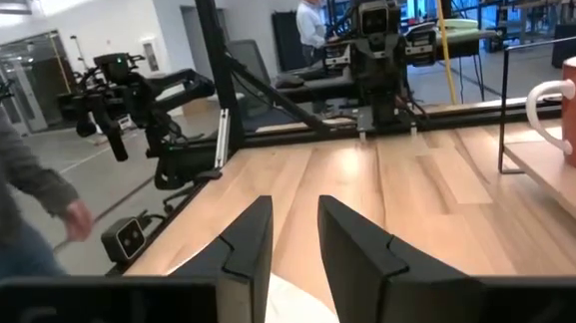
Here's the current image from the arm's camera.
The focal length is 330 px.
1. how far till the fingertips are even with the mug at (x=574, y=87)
Roughly 25.2 cm ahead of the tips.
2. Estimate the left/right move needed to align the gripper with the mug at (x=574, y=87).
From here, 31.5 cm to the right.
